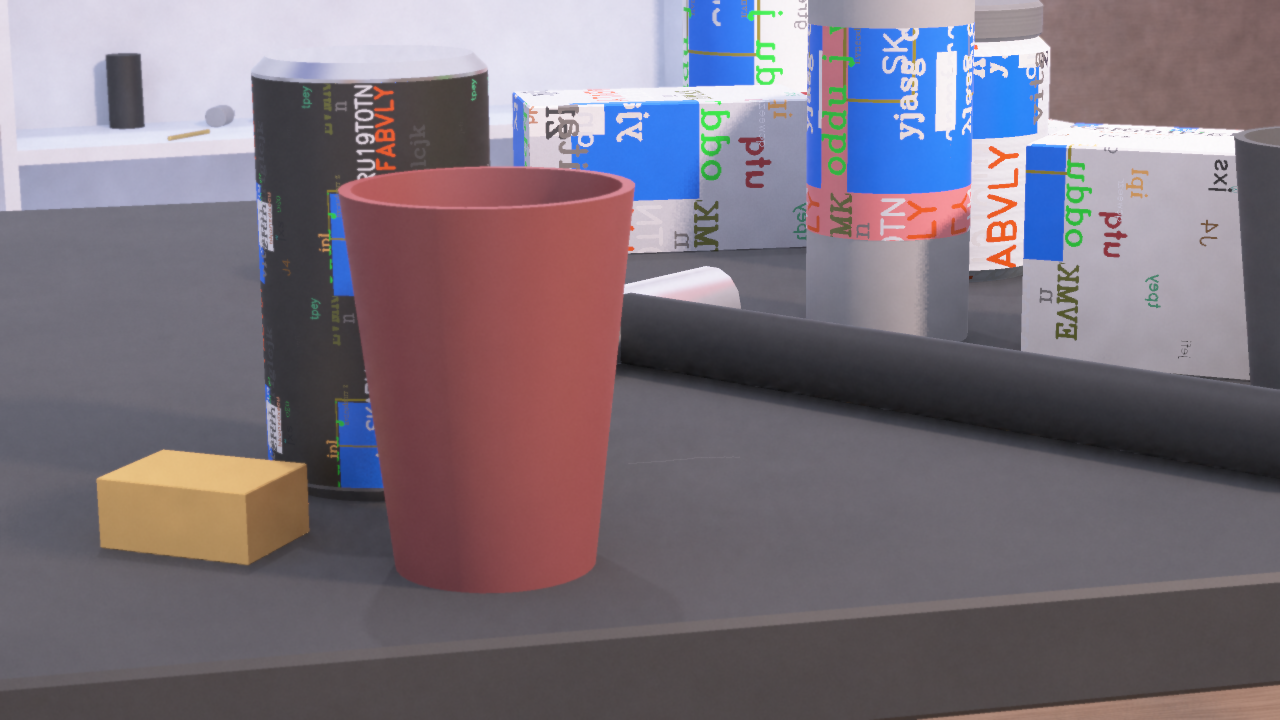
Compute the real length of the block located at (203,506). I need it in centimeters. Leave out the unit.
5.5
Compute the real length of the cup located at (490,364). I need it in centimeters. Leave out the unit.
11.3
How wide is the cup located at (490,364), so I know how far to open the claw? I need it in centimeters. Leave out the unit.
6.0
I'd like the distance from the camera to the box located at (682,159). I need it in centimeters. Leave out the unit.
103.2
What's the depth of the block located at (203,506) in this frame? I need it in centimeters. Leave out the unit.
59.5
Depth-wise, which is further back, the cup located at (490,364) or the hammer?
hammer
